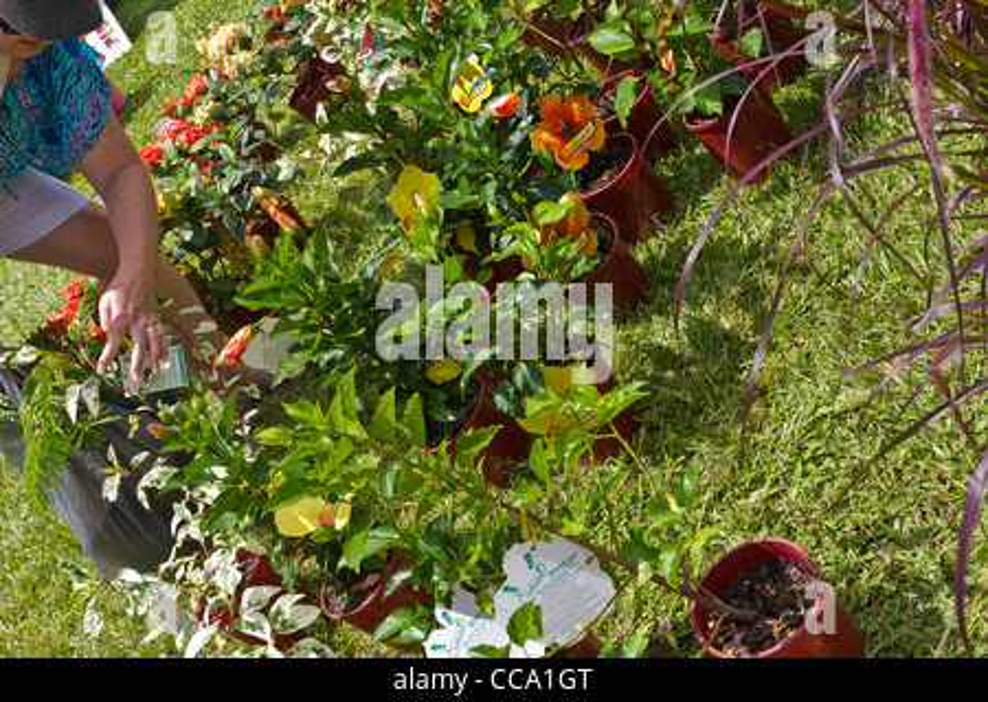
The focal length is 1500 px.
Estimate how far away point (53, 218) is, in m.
2.222
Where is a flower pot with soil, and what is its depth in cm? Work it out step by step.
Location: (776, 606)
Endpoints: (701, 582), (861, 637)
Apparent size = sqrt((861 - 701)^2 + (637 - 582)^2) = 169 px
Real size ≈ 18.8 cm
Distance = focal length * real size / apparent size = 1500 * 18.8 / 169 = 166.9 cm
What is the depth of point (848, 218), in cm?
207.7
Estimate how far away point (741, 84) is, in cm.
214.9
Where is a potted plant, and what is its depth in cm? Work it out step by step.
Location: (547, 468)
Endpoints: (288, 442), (841, 621)
Apparent size = sqrt((841 - 288)^2 + (621 - 442)^2) = 581 px
Real size ≈ 63.5 cm
Distance = focal length * real size / apparent size = 1500 * 63.5 / 581 = 163.9 cm
